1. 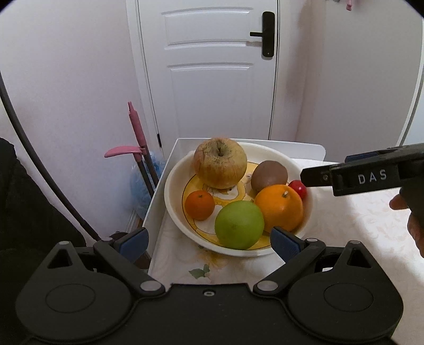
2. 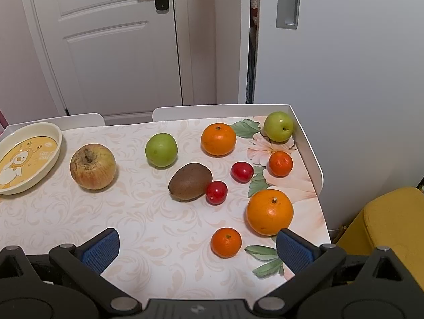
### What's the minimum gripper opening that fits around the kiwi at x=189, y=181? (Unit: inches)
~2.6 inches.

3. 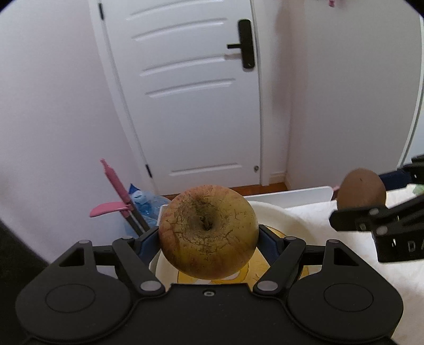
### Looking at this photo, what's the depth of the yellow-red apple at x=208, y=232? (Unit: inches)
~4.8 inches.

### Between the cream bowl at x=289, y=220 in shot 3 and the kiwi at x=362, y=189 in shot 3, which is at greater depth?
The cream bowl.

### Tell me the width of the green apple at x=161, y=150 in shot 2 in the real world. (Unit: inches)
~2.0 inches.

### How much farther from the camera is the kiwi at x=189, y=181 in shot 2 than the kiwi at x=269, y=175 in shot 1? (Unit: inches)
3.6 inches.

